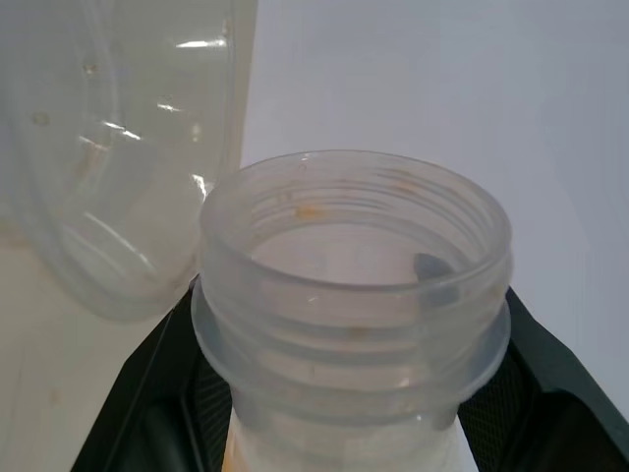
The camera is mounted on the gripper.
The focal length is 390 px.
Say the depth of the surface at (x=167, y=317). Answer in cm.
Approximately 7.0 centimetres.

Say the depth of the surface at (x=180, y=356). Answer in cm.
Approximately 6.5 centimetres.

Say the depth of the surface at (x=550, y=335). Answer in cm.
Approximately 7.1 centimetres.

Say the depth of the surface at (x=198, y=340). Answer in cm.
Approximately 6.7 centimetres.

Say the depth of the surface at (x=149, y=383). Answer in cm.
Approximately 6.3 centimetres.

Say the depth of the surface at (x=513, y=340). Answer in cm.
Approximately 6.8 centimetres.

